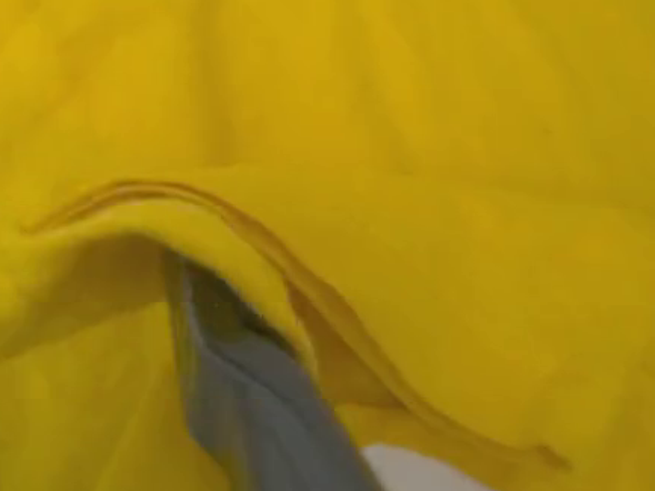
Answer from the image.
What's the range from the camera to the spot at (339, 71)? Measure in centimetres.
17.7

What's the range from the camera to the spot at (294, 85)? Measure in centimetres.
17.1

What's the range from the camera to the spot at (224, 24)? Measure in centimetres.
17.1

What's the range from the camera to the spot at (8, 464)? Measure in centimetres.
11.4

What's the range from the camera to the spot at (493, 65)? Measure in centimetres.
19.4

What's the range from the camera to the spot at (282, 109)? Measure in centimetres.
16.6

